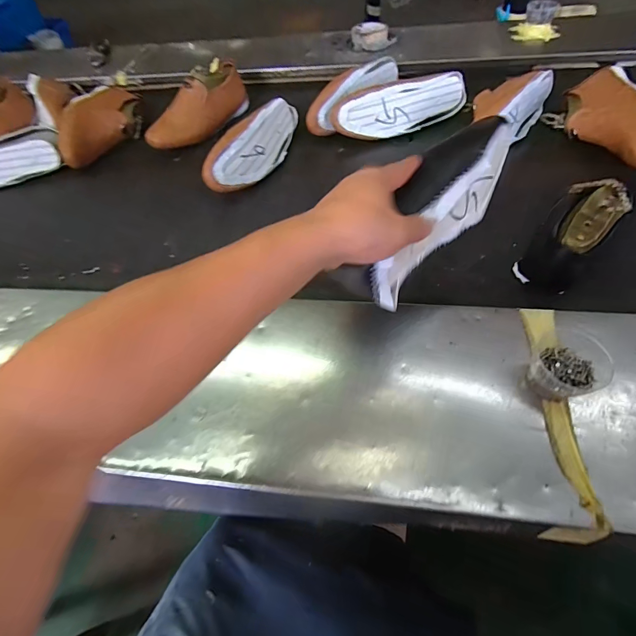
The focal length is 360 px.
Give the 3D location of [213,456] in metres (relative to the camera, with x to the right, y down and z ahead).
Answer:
(-0.104, 0.138, 0.363)

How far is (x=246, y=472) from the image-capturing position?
35.2cm

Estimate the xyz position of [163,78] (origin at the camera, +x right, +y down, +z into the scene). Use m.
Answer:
(-0.421, -0.653, 0.991)

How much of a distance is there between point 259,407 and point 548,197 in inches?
22.00

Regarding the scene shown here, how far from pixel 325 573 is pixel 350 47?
109.1cm

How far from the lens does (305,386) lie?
394 mm

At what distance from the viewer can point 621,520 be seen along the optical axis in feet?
0.984

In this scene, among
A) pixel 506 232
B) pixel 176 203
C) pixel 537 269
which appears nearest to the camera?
pixel 537 269

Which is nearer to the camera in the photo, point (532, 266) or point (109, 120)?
point (532, 266)

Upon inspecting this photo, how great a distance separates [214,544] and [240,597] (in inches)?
2.86

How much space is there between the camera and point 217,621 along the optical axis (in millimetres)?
423

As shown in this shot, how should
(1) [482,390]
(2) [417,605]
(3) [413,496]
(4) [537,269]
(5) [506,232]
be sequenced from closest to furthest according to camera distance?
(3) [413,496] → (1) [482,390] → (2) [417,605] → (4) [537,269] → (5) [506,232]

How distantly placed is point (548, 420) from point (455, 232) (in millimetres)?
207

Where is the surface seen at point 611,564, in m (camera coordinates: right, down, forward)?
(0.643, 0.539, 0.796)

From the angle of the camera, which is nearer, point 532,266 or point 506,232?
point 532,266

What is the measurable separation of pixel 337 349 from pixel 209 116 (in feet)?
2.006

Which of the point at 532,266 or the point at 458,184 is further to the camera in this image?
the point at 532,266

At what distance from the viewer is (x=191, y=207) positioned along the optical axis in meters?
0.656

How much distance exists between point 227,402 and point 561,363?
34.1cm

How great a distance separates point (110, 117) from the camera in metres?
0.786

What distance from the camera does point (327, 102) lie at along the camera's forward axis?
0.701m

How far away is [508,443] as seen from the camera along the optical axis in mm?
342

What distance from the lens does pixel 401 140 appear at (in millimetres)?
720
